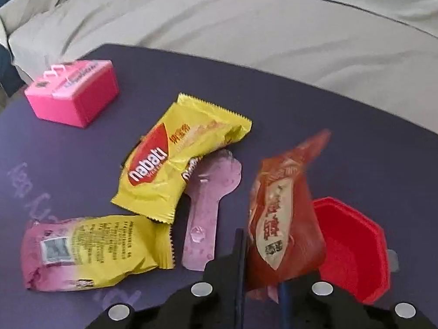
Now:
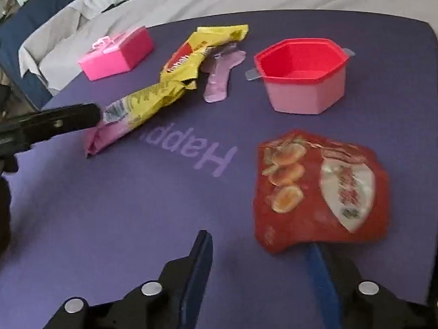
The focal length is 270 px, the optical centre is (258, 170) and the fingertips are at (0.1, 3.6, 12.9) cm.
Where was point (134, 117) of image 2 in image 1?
[84, 277]
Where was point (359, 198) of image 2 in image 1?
out of view
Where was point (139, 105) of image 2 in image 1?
[90, 266]
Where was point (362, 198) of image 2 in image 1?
out of view
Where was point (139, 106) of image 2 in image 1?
[91, 267]
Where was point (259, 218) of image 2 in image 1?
out of view
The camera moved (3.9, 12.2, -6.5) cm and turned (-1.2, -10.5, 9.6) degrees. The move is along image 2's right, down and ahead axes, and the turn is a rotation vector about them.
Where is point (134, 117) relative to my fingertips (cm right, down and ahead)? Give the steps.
In image 1: (84, 277)
Lens distortion: too large to triangulate
Estimated depth ≈ 21.2 cm
Right of the camera ≈ -10.7 cm
Down from the camera ≈ -4.6 cm
Offset = (right, down, depth) - fingertips = (-10.7, -4.6, 21.2) - (0.1, 3.6, 12.9) = (-10.8, -8.2, 8.3) cm
Would the fingertips close on that exact spot? no
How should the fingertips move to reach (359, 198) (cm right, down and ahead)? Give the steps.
In image 1: out of view, so can't triangulate
Estimated depth ≈ 11.7 cm
Right of the camera ≈ 4.6 cm
Down from the camera ≈ 1.3 cm
Offset = (right, down, depth) - fingertips = (4.6, 1.3, 11.7) - (0.1, 3.6, 12.9) = (4.5, -2.3, -1.2) cm
Would the fingertips close on that exact spot? no
